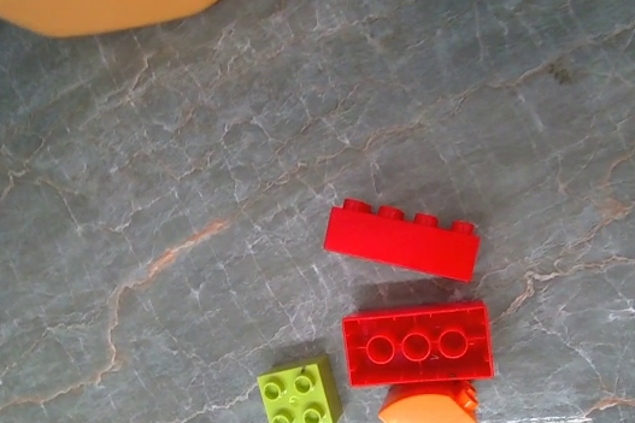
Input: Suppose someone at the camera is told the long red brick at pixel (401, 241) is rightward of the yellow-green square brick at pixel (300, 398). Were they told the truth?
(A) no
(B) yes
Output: B
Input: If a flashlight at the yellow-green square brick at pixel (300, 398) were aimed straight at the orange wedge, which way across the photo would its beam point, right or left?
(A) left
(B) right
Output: B
